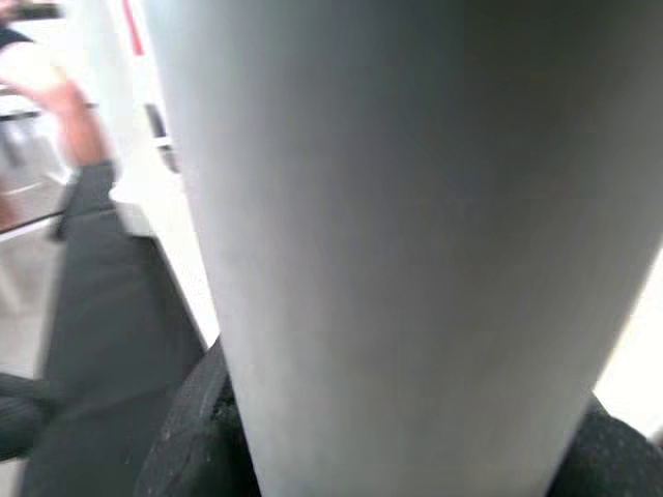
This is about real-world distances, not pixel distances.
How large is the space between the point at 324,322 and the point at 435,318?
0.013 m

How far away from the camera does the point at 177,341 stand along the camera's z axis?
25.7 cm

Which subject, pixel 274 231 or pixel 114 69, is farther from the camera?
pixel 114 69

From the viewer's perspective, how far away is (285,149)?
41mm

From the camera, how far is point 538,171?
0.039 m

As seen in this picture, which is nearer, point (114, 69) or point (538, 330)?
point (538, 330)

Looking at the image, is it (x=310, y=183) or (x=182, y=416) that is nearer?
(x=310, y=183)

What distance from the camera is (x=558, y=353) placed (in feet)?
0.167

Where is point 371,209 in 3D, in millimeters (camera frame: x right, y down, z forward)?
(4, -3, 42)

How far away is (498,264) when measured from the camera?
0.142 ft

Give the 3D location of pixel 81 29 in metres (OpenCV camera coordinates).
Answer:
(-0.182, -0.156, 0.303)

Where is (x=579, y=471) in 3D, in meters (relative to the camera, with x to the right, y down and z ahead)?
(0.037, 0.034, 0.062)

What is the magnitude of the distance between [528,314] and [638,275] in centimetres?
1.5

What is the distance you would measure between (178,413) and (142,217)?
1.056 feet

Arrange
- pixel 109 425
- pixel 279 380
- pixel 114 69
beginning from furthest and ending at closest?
pixel 114 69, pixel 109 425, pixel 279 380

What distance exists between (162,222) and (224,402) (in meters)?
0.305

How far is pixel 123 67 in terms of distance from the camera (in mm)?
322

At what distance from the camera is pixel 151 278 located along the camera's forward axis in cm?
31.2

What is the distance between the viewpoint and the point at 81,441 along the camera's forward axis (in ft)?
0.653

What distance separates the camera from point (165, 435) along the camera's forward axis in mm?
61

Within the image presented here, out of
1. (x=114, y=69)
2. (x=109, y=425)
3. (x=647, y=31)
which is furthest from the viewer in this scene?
(x=114, y=69)

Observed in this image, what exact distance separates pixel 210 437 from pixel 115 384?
0.661ft

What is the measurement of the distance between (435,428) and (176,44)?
0.054 m
